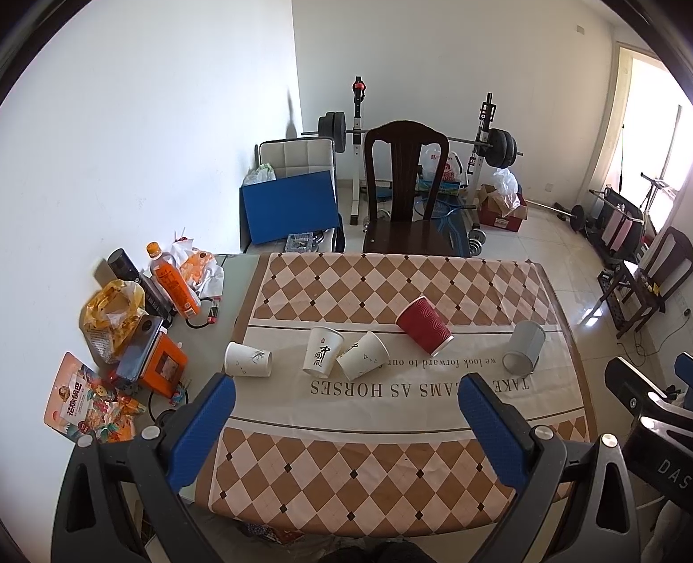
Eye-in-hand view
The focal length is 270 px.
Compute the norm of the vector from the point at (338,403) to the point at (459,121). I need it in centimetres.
247.1 centimeters
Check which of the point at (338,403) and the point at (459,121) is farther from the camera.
the point at (459,121)
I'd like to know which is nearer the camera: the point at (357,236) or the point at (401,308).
the point at (401,308)
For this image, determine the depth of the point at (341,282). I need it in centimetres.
73.4 centimeters
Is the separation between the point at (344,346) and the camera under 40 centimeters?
no
